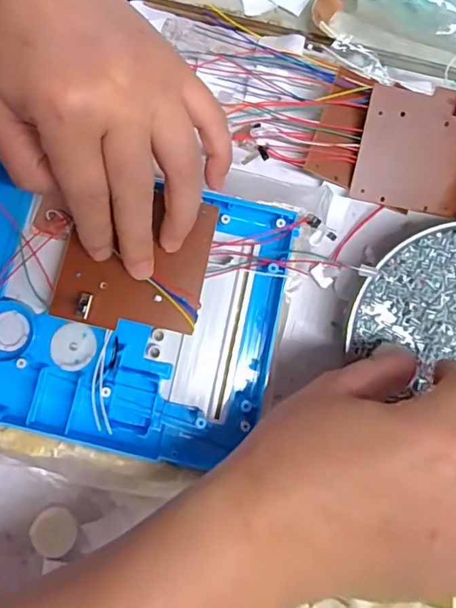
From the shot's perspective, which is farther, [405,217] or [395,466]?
[405,217]

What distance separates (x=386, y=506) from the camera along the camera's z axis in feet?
0.653

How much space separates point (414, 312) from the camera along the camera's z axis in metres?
0.299

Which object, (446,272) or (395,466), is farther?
(446,272)

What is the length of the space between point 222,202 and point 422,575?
174mm

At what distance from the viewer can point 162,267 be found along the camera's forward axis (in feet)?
0.848

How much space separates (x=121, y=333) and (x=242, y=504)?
10.3cm

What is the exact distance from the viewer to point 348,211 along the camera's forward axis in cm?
30.5

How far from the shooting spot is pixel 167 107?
201mm

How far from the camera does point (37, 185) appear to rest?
0.708 feet

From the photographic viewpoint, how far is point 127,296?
253 mm

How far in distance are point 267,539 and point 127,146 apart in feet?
0.515

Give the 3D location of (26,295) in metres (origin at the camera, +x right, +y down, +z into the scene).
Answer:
(-0.106, -0.006, 0.256)

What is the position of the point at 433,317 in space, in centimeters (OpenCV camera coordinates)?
(11.5, 0.4, 30.0)

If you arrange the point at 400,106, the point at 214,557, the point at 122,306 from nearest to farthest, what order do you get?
the point at 214,557 < the point at 122,306 < the point at 400,106

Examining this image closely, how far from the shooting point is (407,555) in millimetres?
211

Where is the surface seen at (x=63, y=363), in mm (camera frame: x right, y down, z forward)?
(-84, 28, 256)

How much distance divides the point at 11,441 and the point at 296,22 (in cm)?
28.3

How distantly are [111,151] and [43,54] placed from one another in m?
0.046

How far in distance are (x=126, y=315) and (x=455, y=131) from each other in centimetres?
22.0

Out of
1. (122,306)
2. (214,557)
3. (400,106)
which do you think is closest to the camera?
(214,557)

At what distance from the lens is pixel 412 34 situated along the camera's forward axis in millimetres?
292
